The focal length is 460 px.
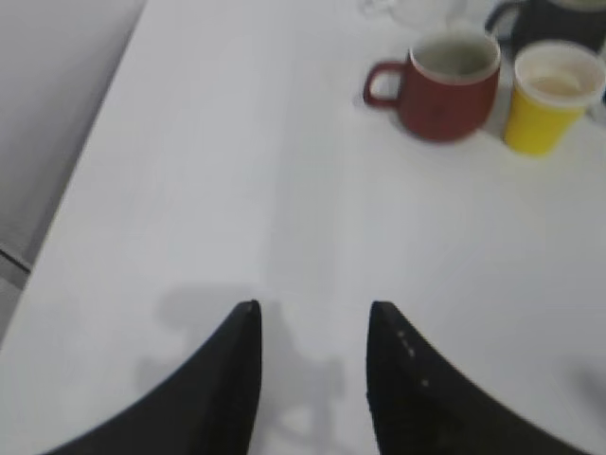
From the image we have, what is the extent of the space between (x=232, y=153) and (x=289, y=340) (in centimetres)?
20.3

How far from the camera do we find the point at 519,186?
42.1cm

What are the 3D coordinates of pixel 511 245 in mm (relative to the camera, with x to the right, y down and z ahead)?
(174, 29, 390)

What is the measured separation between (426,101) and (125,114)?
32.1 centimetres

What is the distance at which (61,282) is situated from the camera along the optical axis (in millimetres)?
408

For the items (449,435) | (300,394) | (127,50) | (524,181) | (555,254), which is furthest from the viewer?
(127,50)

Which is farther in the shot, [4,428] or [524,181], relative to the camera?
[524,181]

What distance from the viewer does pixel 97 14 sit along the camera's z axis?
1.865 ft

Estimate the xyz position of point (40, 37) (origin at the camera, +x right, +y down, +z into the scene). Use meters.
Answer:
(-0.287, -0.190, 0.514)

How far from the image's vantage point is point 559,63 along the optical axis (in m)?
0.41

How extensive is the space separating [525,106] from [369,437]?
29.1 cm

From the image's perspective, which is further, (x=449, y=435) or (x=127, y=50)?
(x=127, y=50)

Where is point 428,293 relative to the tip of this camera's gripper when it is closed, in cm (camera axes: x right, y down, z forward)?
(9.8, 3.4, 25.3)

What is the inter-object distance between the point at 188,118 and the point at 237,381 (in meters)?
0.45

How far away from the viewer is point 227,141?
0.48m

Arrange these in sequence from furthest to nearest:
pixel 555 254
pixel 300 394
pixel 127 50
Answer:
pixel 127 50, pixel 555 254, pixel 300 394

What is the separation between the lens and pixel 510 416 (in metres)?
0.07

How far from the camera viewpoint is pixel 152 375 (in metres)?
0.36

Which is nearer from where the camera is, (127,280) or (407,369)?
(407,369)

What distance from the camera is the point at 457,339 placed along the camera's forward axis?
35.2 centimetres

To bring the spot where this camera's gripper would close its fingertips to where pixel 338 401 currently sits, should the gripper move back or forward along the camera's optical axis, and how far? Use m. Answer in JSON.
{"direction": "forward", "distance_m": 0.215}

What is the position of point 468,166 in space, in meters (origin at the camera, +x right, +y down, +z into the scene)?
(0.155, -0.042, 0.438)

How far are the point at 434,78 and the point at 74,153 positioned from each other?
458 millimetres

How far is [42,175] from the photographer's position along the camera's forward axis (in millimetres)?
574

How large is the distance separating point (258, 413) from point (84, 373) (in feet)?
0.46

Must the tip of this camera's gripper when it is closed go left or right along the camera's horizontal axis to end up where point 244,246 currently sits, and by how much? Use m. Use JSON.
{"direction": "left", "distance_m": 0.054}

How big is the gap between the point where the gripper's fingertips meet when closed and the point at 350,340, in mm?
249
